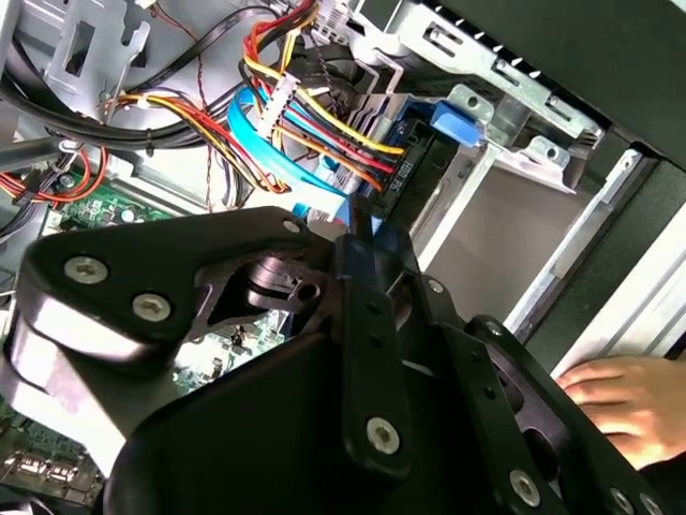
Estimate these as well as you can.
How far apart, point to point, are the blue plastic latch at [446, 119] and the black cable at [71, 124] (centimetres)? 17.2 cm.
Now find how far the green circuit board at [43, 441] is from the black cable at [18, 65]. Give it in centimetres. 30.9 cm.
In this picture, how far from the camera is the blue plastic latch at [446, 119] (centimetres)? 14.2 cm.
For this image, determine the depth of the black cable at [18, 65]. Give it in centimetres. 16.2 cm.
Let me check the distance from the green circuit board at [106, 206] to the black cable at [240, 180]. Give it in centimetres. 9.3 cm.
